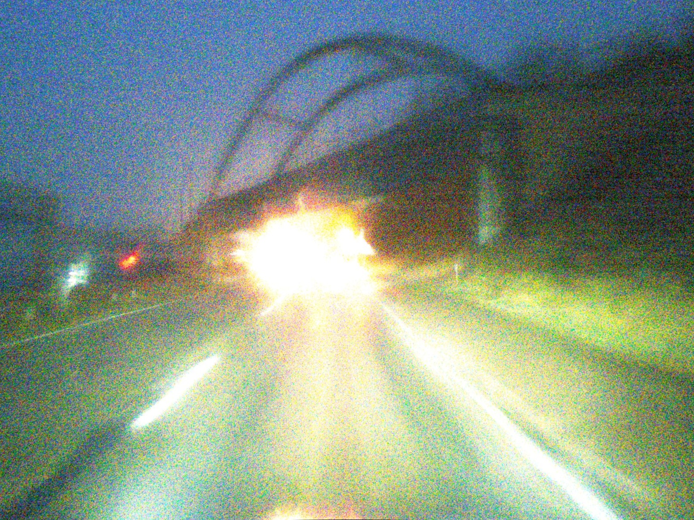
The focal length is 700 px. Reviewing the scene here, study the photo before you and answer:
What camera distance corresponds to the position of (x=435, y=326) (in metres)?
14.7

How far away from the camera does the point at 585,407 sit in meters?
6.62

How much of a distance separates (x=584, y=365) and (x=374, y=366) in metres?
2.86

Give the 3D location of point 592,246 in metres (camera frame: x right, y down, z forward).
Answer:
(5.47, -0.29, 15.61)

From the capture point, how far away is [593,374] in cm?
816

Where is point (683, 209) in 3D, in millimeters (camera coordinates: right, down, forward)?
(6673, -944, 13881)

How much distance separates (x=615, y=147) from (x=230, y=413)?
21.8 metres

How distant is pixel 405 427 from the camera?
647cm

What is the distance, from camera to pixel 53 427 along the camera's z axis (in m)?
6.42

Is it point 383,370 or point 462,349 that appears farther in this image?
point 462,349

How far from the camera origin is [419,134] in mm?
33023

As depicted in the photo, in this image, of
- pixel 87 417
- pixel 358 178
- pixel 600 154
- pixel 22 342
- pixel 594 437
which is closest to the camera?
pixel 594 437

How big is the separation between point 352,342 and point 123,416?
6.50 meters

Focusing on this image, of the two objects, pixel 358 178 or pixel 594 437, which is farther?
pixel 358 178

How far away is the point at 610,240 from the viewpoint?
47.4 ft

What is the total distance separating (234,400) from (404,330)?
25.7ft

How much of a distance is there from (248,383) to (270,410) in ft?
4.89

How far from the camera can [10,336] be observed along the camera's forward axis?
12739mm

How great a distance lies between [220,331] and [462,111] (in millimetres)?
18466

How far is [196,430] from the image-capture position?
21.0 feet

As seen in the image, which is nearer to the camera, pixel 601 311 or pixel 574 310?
pixel 601 311

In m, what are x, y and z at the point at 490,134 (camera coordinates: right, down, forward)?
(6.08, -5.05, 29.55)

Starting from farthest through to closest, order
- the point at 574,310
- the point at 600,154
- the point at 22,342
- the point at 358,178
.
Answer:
the point at 358,178
the point at 600,154
the point at 574,310
the point at 22,342
